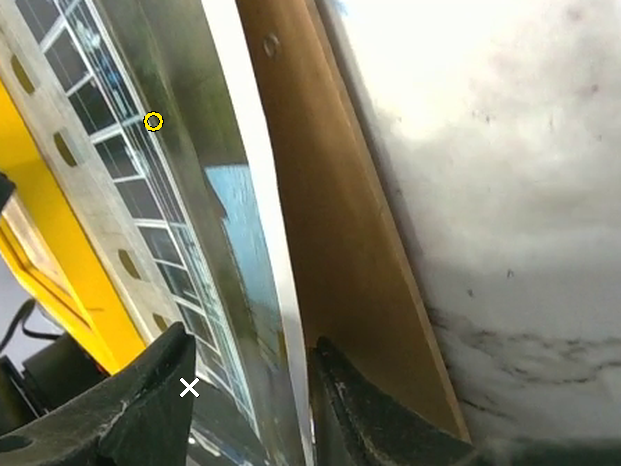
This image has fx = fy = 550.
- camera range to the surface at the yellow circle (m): 0.156
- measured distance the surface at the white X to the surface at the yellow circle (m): 0.076
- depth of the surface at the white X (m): 0.140
